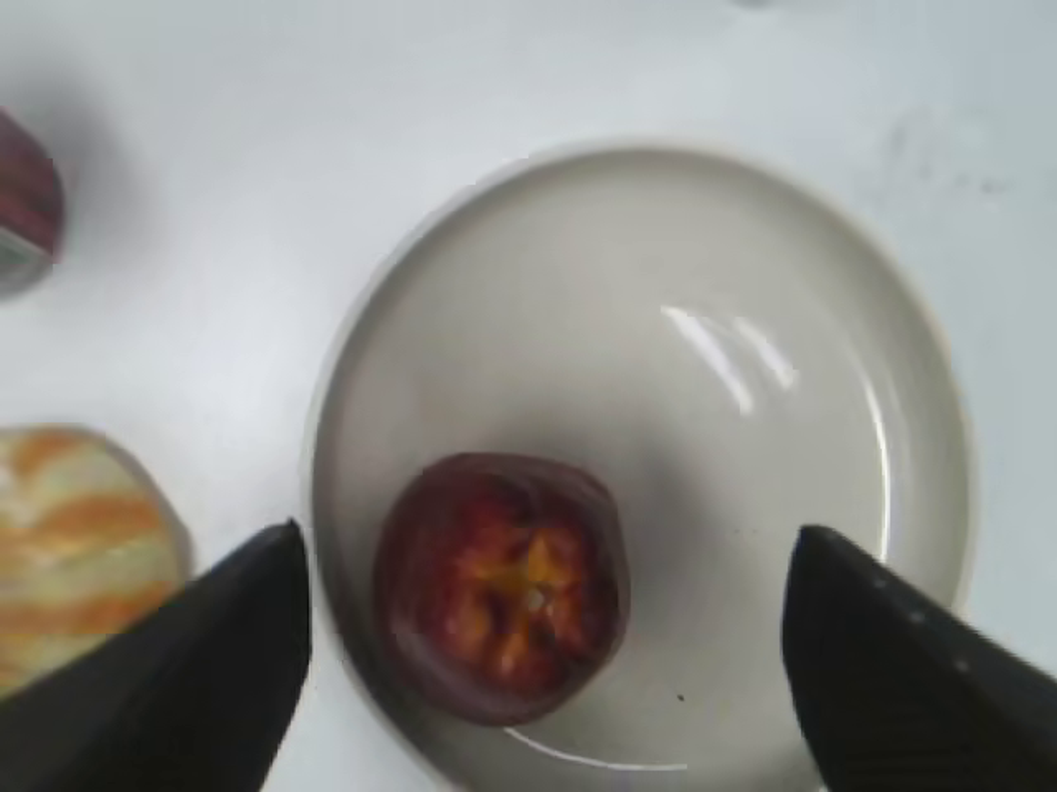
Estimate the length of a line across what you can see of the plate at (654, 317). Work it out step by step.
True size ≈ 20.9 cm
Edges: (312, 468), (971, 468)
Apparent size = 971 − 312 = 659 px
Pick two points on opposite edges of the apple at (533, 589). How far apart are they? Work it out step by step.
True size ≈ 6.7 cm
Edges: (374, 589), (628, 589)
Apparent size = 628 − 374 = 254 px
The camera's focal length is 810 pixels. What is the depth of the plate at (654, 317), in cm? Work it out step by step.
Distance from the camera = focal length × true size ÷ apparent size = 810 × 20.9 ÷ 659 = 25.7 cm
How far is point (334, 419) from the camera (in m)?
0.235
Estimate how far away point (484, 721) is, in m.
0.201
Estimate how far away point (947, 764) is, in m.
0.079
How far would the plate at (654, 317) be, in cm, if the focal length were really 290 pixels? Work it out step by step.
Distance from the camera = focal length × true size ÷ apparent size = 290 × 20.9 ÷ 659 = 9.2 cm
